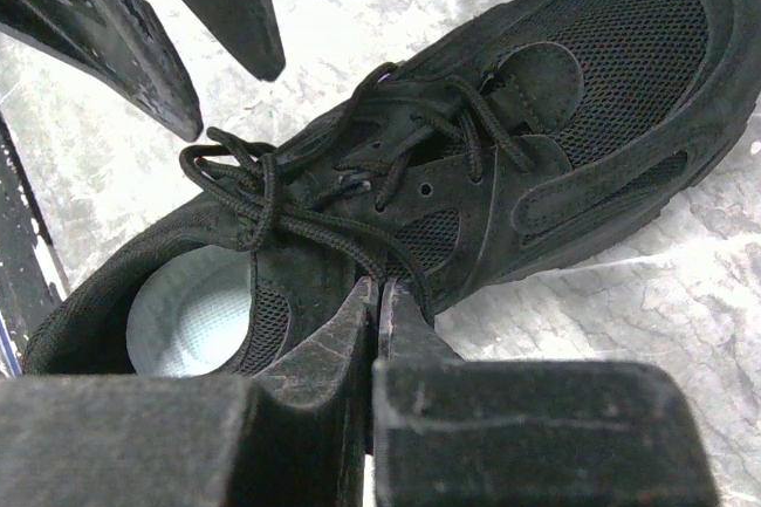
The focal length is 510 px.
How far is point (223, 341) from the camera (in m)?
0.210
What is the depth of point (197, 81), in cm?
29.2
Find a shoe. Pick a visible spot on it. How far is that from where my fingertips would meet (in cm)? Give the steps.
Where the fingertips would meet: at (386, 292), depth ≈ 14.9 cm
Shoe: at (505, 151), depth ≈ 14.8 cm
Forward = object depth - fingertip depth = 14.8 - 14.9 = -0.1 cm
Right of the fingertips ≈ 3.5 cm
Down from the fingertips ≈ -4.1 cm
Distance = sqrt(forward^2 + right^2 + down^2) = sqrt((-0.1)^2 + 3.5^2 + (-4.1)^2) = 5.4 cm
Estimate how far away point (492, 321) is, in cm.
22.4
